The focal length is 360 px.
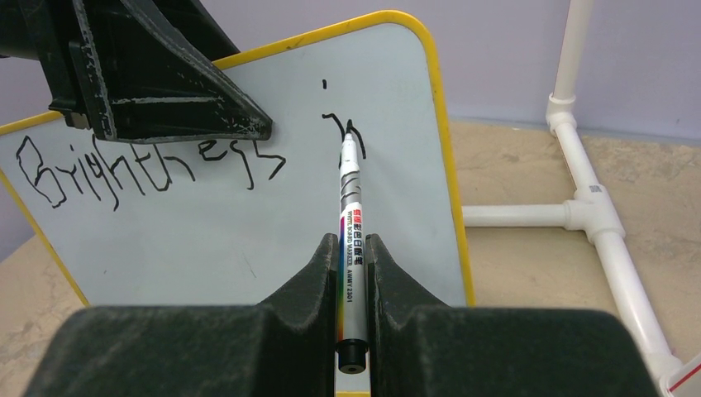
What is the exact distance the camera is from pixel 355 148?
19.2 centimetres

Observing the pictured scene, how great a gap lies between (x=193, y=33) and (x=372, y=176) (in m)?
0.134

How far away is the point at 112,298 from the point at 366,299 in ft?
0.872

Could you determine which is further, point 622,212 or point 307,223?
point 622,212

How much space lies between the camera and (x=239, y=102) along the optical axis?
7.53 inches

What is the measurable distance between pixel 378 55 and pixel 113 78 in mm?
129

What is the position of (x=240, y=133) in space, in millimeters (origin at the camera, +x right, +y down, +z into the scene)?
(-66, -40, 202)

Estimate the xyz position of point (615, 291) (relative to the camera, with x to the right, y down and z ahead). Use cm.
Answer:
(24.2, 8.2, 33.2)

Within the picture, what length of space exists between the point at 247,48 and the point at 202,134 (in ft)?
2.015

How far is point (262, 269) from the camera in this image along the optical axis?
255 millimetres

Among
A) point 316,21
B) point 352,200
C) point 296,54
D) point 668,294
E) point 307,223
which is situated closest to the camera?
point 352,200

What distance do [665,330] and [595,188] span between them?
0.498ft

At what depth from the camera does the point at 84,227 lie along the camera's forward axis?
0.256 meters

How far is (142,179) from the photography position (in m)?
0.237

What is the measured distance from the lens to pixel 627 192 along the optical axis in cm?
42.3

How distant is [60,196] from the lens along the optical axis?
24.7 cm

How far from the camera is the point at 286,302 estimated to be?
0.265 feet

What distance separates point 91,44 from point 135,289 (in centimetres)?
19.2

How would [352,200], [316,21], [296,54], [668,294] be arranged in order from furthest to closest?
1. [316,21]
2. [668,294]
3. [296,54]
4. [352,200]

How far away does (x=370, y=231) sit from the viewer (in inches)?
8.93

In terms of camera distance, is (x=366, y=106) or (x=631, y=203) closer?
(x=366, y=106)

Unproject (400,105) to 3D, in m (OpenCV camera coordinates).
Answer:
(0.024, -0.053, 0.195)

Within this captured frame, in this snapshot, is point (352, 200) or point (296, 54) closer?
point (352, 200)
